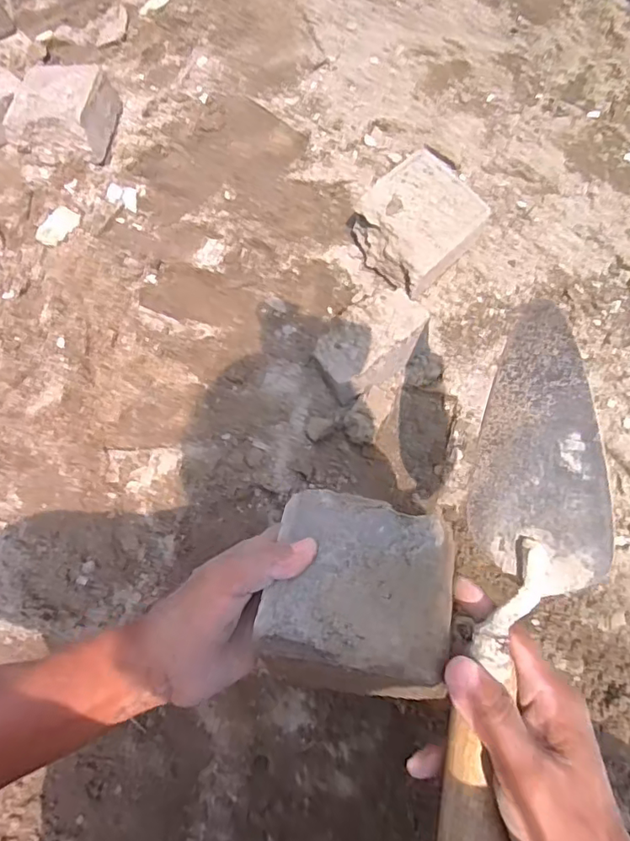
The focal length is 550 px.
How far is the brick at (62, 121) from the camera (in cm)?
69.3
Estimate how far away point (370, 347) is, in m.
0.499
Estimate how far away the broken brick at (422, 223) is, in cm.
57.2
